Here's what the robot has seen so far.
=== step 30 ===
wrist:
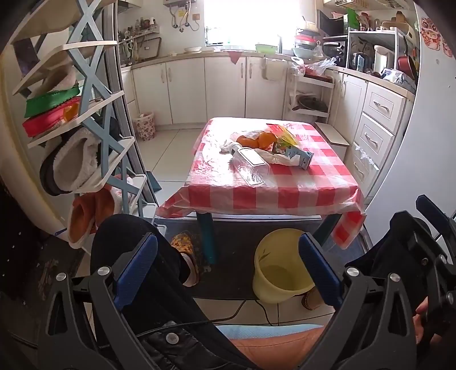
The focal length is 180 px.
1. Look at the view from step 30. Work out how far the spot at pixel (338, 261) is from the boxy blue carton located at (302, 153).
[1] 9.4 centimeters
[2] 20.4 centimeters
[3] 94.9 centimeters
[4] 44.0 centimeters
[4]
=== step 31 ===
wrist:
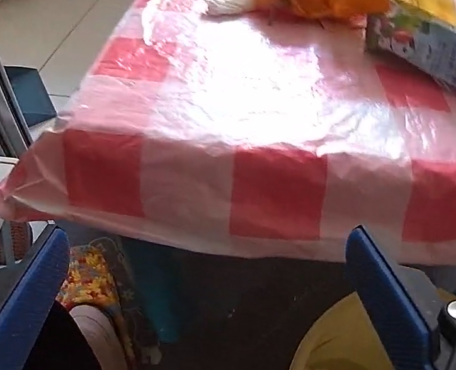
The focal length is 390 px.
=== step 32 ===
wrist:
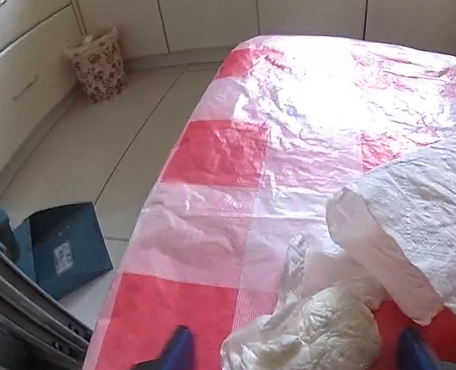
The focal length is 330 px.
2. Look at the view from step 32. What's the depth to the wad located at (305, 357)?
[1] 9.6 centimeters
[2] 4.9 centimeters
[1]
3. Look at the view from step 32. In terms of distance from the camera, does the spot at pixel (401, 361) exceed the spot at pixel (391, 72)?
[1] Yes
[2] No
[2]
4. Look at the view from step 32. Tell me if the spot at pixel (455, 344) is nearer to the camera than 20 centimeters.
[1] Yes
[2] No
[1]
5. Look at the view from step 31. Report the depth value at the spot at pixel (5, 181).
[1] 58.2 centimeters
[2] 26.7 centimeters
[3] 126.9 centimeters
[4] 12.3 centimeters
[2]
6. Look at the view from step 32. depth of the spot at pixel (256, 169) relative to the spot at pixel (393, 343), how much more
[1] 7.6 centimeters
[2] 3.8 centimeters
[1]
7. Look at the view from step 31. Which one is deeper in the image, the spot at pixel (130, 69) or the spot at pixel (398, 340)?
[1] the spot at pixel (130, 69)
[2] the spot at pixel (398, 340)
[1]
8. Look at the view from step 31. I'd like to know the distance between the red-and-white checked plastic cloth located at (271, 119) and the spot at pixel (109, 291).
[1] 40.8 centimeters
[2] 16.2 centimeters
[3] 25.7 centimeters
[1]
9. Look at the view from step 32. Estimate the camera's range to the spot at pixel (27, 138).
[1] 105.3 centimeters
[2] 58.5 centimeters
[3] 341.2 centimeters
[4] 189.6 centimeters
[1]
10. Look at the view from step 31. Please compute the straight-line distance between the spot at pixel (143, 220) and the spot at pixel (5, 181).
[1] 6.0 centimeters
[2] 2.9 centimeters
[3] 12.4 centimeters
[3]
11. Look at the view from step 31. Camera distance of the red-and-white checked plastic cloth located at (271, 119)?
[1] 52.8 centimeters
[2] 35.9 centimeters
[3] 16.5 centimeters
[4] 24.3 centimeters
[4]
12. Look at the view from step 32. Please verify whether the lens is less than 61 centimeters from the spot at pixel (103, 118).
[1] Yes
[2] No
[2]
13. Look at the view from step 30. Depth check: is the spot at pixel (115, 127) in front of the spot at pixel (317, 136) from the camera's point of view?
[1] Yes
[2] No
[1]
